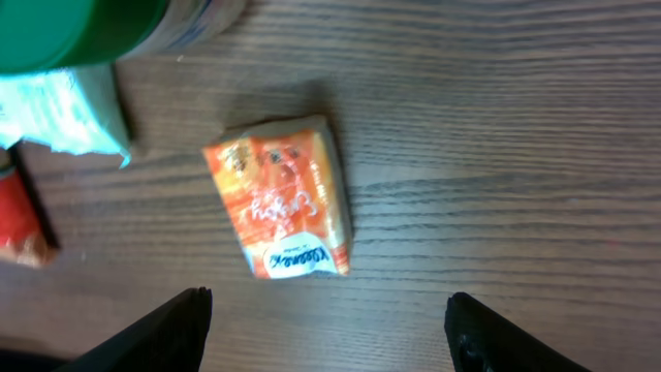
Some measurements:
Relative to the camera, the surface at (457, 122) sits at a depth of 6in.
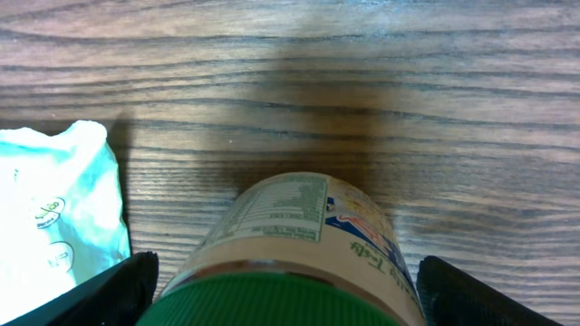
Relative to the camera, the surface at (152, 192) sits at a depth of 5in.
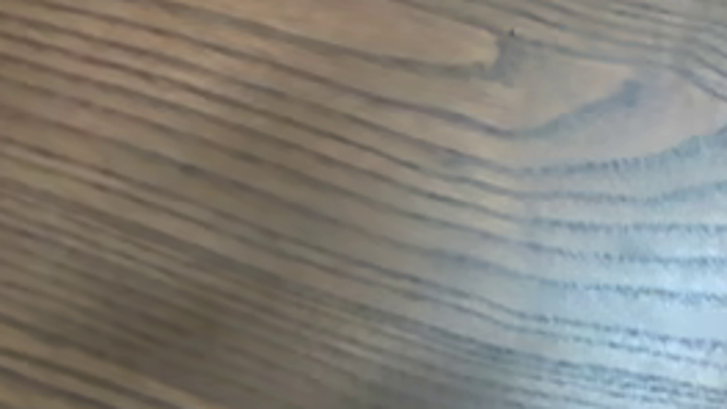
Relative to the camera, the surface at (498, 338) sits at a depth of 10in.
